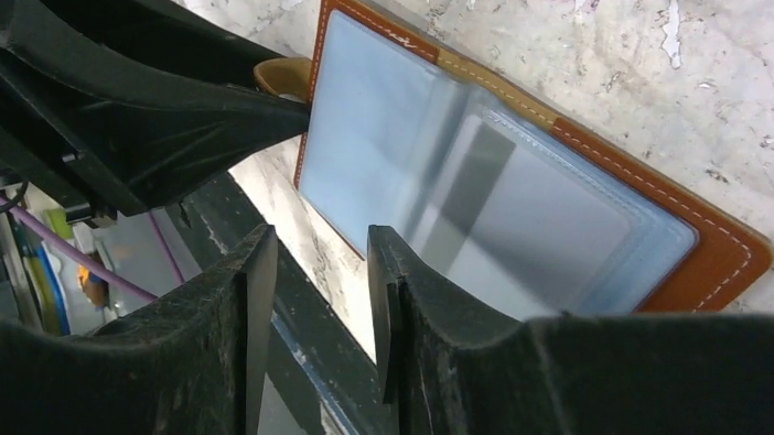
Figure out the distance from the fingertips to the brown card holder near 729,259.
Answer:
About 10 cm
